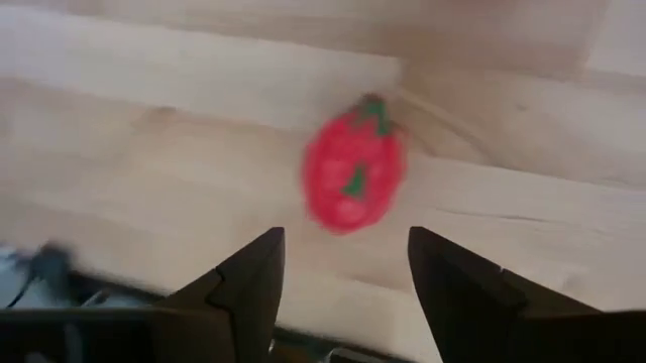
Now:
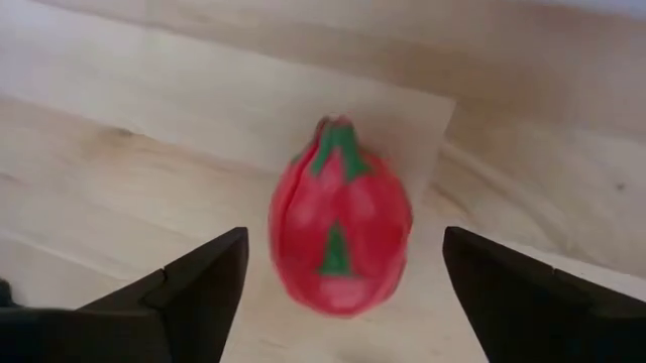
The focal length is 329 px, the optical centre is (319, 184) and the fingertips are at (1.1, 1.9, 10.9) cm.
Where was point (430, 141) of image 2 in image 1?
[389, 90]
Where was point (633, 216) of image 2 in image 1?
[533, 129]
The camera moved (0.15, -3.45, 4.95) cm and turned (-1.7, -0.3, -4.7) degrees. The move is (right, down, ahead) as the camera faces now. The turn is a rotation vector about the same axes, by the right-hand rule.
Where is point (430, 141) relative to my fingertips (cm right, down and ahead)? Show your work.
In image 1: (389, 90)
Lens distortion: small
Corrected for the turn = (389, 90) rotated by (1.7, 0.3, 4.7) degrees = (399, 85)
Shift in y = 85 − 141 = -56 px
Pixels from centre = 85 − 184 = -99 px
Depth = (focal length × move down − pixels from centre × move ahead) / shift = (329 × (-3.45) − (-99) × 4.95) / (-56) = (-1135.05 − (-490.05)) / (-56) = -645 / (-56) = 11.5 cm
Right of the camera = (x − centre x) × depth / focal length = (430 − 319) × 11.5 / 329 = 3.9 cm
Down from the camera = (y − centre y) × depth / focal length = (141 − 184) × 11.5 / 329 = -1.5 cm
Offset = (right, down, depth) − fingertips = (3.9, -1.5, 11.5) − (1.1, 1.9, 10.9) = (2.8, -3.4, 0.6) cm
Between the fingers? no
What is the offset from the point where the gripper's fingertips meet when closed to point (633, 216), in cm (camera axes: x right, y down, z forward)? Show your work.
In image 1: (533, 129)
Lens distortion: small
Corrected for the turn = (533, 129) rotated by (1.7, 0.3, 4.7) degrees = (541, 137)
Shift in x = 541 − 633 = -92 px
Pixels from centre = 541 − 319 = 222 px
Depth = (focal length × move right − pixels from centre × move ahead) / shift = (329 × 0.15 − 222 × 4.95) / (-92) = (49.35 − 1098.9) / (-92) = -1049.55 / (-92) = 11.4 cm
Right of the camera = (x − centre x) × depth / focal length = (633 − 319) × 11.4 / 329 = 10.9 cm
Down from the camera = (y − centre y) × depth / focal length = (216 − 184) × 11.4 / 329 = 1.1 cm
Offset = (right, down, depth) − fingertips = (10.9, 1.1, 11.4) − (1.1, 1.9, 10.9) = (9.8, -0.8, 0.5) cm
Between the fingers? no
